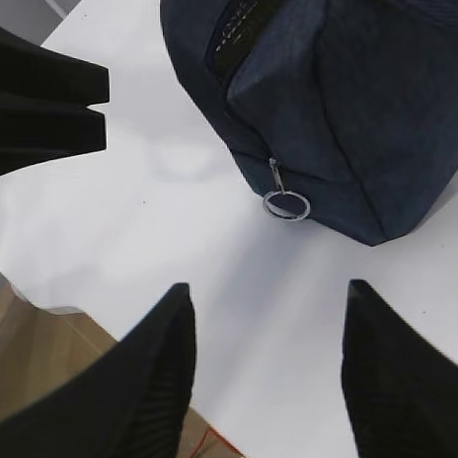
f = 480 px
In the gripper's forward direction, the gap from the tips to the bag near (347, 103) measures 10.8 centimeters.
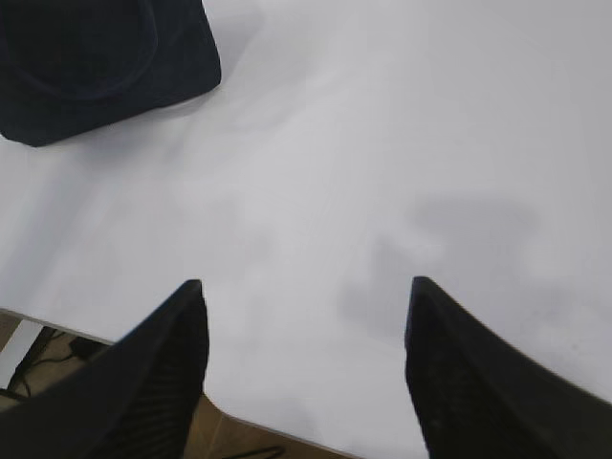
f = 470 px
In the gripper's forward direction, the gap from the tips to the bag near (54, 91) measures 34.5 centimeters.
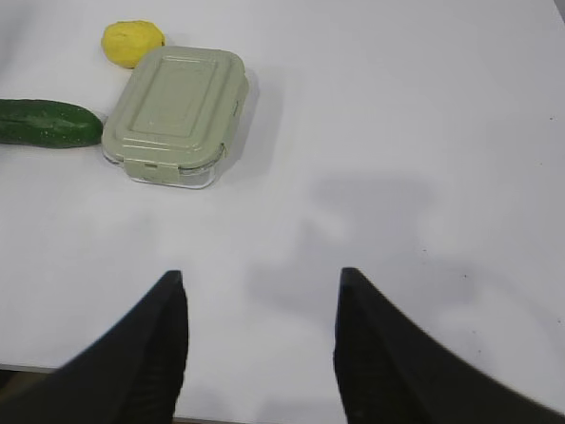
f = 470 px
In the gripper's forward direction, the gap from the tips to the cucumber measures 33.1 centimeters.
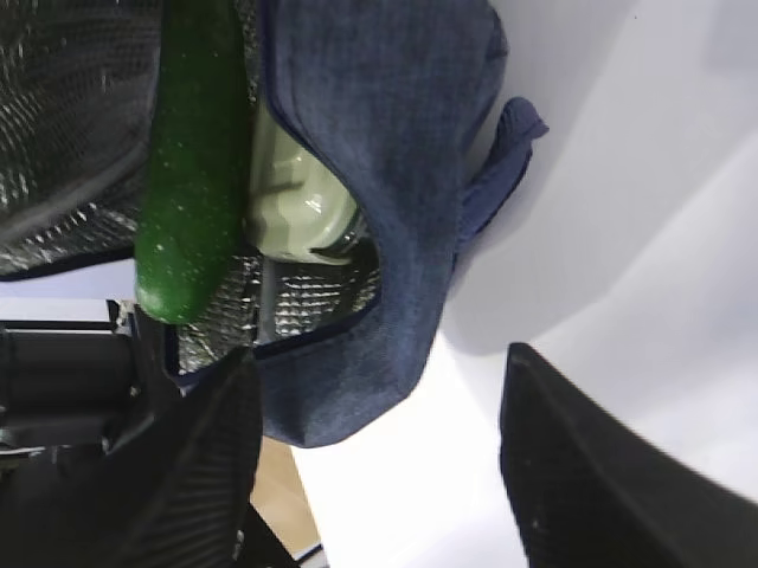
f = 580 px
In the gripper's forward direction, the gap from the tips to the cucumber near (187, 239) measures 12.5 centimeters.
